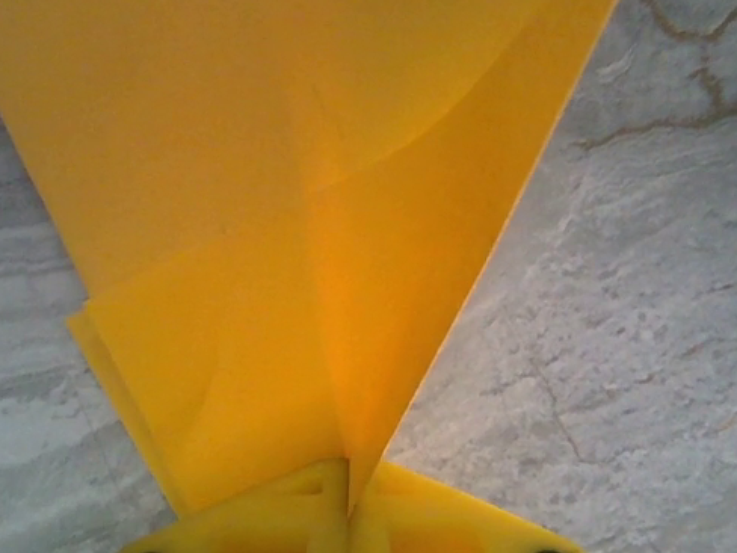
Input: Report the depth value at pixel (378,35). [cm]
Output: 9.1
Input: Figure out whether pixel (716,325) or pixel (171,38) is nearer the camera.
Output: pixel (171,38)
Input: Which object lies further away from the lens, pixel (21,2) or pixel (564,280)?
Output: pixel (564,280)
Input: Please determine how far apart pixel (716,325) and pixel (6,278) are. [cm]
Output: 12.2
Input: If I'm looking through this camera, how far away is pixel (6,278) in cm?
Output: 8.0
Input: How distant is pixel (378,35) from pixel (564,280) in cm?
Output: 5.2
